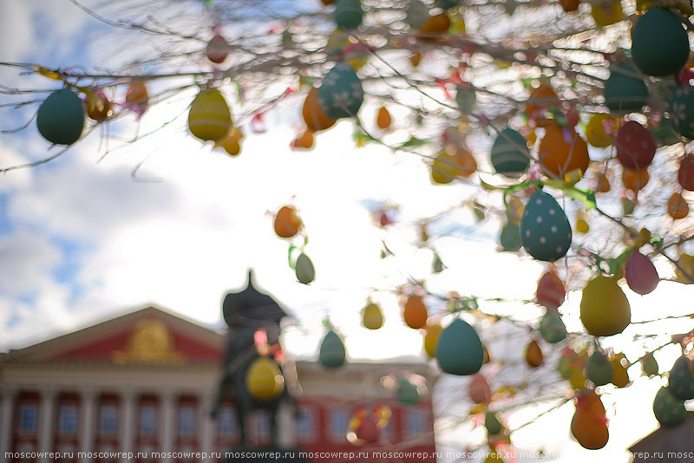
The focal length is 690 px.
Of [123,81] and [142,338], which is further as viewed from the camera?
[142,338]

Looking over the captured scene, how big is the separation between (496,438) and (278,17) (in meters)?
2.73

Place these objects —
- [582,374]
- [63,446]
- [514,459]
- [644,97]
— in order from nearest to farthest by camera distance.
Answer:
[644,97], [582,374], [514,459], [63,446]

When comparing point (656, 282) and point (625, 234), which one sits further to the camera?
point (625, 234)

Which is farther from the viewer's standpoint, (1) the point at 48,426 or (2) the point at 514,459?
(1) the point at 48,426

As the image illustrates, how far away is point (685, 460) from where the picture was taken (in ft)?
15.3

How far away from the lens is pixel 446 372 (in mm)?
2996

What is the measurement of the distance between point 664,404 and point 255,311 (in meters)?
4.07

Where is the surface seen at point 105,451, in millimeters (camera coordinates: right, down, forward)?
(-10510, 9567, 30109)

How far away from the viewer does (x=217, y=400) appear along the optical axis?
861 cm

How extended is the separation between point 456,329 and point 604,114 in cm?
109

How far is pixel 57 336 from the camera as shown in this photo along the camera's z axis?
1242 inches

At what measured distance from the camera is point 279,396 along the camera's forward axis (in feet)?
26.0

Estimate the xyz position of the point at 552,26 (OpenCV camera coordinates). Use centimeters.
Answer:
(122, -122, 411)

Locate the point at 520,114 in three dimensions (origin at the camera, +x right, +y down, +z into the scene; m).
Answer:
(0.95, -0.63, 3.76)

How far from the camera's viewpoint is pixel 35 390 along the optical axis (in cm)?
3103

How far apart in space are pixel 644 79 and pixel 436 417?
236 cm

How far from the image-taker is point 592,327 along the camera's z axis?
101 inches

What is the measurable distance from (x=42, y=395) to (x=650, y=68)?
32.8m

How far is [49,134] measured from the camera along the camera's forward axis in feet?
9.17

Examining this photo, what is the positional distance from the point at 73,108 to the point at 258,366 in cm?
294

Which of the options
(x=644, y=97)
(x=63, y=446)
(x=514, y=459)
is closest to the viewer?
(x=644, y=97)

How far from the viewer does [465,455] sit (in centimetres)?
388
